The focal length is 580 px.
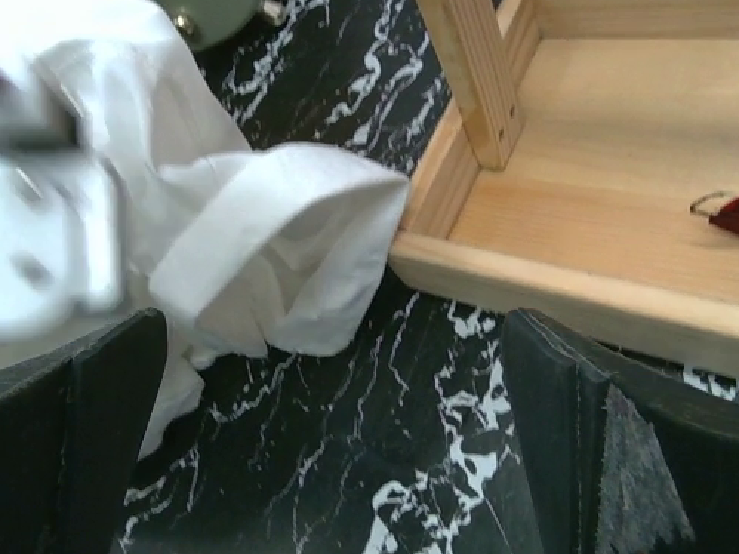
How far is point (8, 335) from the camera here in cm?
14.7

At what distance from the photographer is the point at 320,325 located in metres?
0.351

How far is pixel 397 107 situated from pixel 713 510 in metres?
0.440

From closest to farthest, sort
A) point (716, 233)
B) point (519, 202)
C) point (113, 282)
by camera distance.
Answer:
point (113, 282) < point (716, 233) < point (519, 202)

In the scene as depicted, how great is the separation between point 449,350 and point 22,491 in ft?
0.942

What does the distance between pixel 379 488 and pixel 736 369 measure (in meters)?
0.191

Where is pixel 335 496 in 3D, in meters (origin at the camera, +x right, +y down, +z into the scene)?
(-0.020, 0.127, 0.341)

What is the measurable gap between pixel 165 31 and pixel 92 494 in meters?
0.295

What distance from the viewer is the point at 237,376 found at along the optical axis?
0.411 meters

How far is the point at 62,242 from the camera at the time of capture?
144mm

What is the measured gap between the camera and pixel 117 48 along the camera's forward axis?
284 mm

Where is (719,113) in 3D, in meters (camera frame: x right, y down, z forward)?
(0.210, -0.098, 0.344)

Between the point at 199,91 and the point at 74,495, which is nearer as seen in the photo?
the point at 74,495

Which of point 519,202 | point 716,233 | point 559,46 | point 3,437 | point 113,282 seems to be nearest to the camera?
point 3,437

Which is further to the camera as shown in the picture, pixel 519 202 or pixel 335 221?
pixel 519 202

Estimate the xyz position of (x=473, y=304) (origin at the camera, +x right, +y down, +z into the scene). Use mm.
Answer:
(64, 17, 360)

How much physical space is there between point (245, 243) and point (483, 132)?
0.572 ft

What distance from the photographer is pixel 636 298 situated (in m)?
0.268

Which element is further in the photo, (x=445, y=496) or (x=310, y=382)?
(x=310, y=382)

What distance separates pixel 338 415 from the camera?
0.364 meters

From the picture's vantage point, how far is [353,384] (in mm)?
370

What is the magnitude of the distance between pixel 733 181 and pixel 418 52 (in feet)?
0.903

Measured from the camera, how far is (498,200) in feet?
1.254
